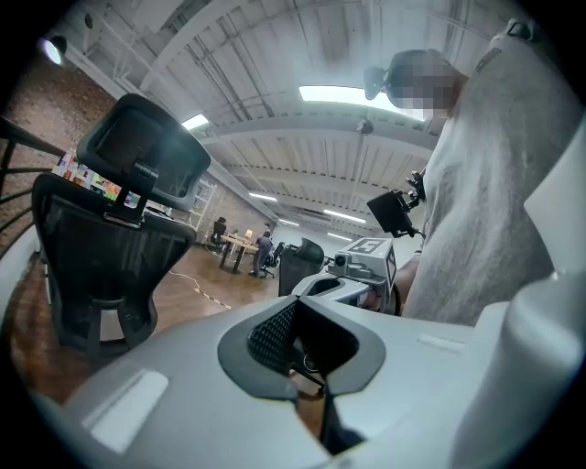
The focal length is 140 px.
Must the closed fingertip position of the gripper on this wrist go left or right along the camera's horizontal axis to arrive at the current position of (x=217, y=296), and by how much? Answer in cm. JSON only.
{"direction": "left", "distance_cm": 118.2}

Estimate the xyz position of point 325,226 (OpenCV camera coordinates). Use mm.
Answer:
(1172, -176, 5243)

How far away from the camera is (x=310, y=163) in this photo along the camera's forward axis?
3.06 m

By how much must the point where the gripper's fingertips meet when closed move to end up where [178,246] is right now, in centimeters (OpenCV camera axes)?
(-41.8, 0.1, 28.9)

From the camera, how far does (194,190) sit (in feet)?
1.17

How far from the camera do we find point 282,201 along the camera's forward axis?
5.35 metres

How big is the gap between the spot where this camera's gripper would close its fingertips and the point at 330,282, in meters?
0.11

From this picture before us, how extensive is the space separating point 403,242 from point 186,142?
4.05 metres

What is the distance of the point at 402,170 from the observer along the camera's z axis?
214.1 cm

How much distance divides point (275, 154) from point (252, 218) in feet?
12.23

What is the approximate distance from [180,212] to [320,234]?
4816 mm

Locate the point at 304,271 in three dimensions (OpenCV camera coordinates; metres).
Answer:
(0.073, 0.313, 1.045)

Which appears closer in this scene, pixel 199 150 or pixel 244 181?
pixel 199 150

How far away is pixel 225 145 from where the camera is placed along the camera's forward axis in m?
3.10

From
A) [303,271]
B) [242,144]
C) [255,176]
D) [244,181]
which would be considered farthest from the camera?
[244,181]

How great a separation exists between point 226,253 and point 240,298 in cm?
161.2

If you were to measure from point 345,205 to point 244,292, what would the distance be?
3985 mm

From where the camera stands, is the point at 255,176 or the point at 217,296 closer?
the point at 217,296

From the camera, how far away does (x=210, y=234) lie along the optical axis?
481.5cm

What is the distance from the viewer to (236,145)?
3.18 meters

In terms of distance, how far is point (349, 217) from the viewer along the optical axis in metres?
4.03

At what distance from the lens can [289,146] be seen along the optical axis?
2713 millimetres

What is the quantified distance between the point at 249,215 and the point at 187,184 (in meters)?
6.11

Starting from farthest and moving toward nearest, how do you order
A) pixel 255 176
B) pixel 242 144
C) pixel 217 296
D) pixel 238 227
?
pixel 238 227
pixel 255 176
pixel 242 144
pixel 217 296

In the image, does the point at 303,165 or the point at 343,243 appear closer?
the point at 303,165

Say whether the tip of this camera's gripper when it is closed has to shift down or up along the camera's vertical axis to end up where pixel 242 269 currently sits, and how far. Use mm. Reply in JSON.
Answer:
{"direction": "down", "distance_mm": 1083}

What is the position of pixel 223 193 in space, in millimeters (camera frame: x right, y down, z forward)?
(-2750, -1454, 4904)
